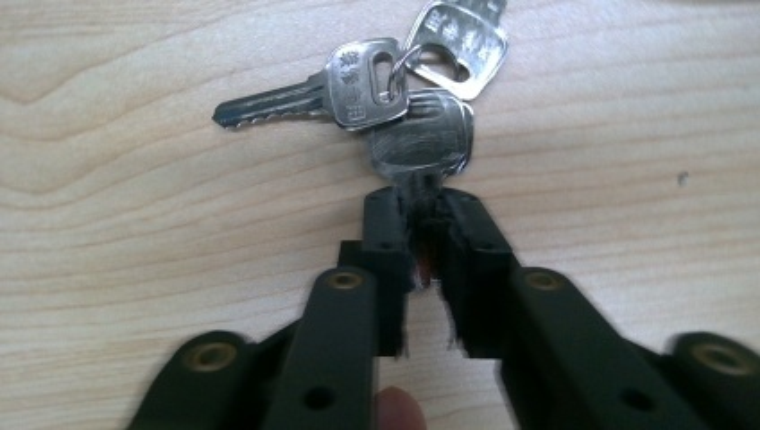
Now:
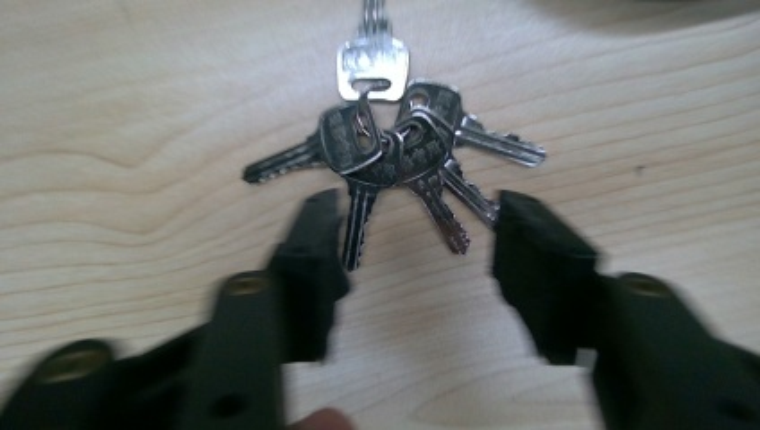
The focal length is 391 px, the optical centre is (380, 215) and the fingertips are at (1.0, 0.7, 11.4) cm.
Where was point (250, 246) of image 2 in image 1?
[181, 223]
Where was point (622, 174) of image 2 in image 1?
[661, 181]
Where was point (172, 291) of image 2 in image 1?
[75, 272]
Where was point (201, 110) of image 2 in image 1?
[128, 35]
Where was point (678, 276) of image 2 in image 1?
[708, 313]
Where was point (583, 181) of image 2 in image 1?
[611, 185]
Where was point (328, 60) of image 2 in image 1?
out of view
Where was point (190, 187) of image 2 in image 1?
[106, 138]
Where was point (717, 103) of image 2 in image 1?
out of view
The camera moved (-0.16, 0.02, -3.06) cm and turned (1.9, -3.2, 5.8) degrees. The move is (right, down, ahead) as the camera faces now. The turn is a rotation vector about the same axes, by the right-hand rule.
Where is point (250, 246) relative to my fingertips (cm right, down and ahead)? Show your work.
In image 1: (181, 223)
Lens distortion: small
Without the rotation = (181, 223) rotated by (-1.9, 3.2, -5.8) degrees = (210, 254)
Parallax in x = 210 - 250 = -40 px
Pixels from centre = 210 - 380 = -170 px
Depth = (focal length * move right - pixels from centre * move ahead) / parallax = (391 * (-0.16) - (-170) * (-3.06)) / (-40) = (-62.56 - 520.2) / (-40) = -582.76 / (-40) = 14.6 cm
Right of the camera = (x - centre x) * depth / focal length = (250 - 380) * 14.6 / 391 = -4.9 cm
Down from the camera = (y - centre y) * depth / focal length = (246 - 215) * 14.6 / 391 = 1.2 cm
Offset = (right, down, depth) - fingertips = (-4.9, 1.2, 14.6) - (1.0, 0.7, 11.4) = (-5.9, 0.5, 3.2) cm
Between the fingers? no
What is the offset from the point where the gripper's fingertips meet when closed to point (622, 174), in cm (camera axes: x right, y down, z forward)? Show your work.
In image 1: (661, 181)
Lens distortion: small
Without the rotation = (661, 181) rotated by (-1.9, 3.2, -5.8) degrees = (690, 162)
Parallax in x = 690 - 622 = 68 px
Pixels from centre = 690 - 380 = 310 px
Depth = (focal length * move right - pixels from centre * move ahead) / parallax = (391 * (-0.16) - 310 * (-3.06)) / 68 = (-62.56 - (-948.6)) / 68 = 886.04 / 68 = 13.0 cm
Right of the camera: about 8.2 cm
Down from the camera: about -1.4 cm
Offset = (right, down, depth) - fingertips = (8.2, -1.4, 13.0) - (1.0, 0.7, 11.4) = (7.2, -2.1, 1.6) cm
Between the fingers? no
